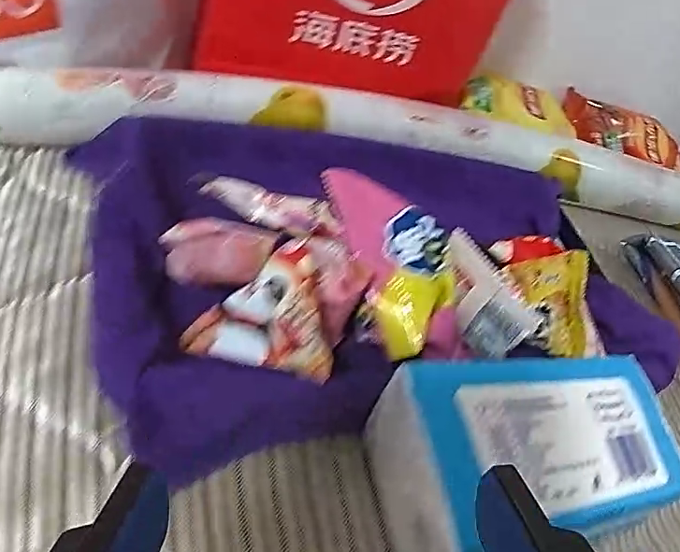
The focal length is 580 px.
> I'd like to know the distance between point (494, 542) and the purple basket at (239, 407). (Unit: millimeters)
152 mm
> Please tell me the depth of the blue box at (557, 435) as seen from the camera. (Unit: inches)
9.4 in
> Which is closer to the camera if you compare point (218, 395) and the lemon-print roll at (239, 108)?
point (218, 395)
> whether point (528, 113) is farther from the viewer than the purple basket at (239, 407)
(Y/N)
Y
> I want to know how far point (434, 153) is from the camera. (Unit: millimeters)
433 mm
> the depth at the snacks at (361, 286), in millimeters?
279 mm
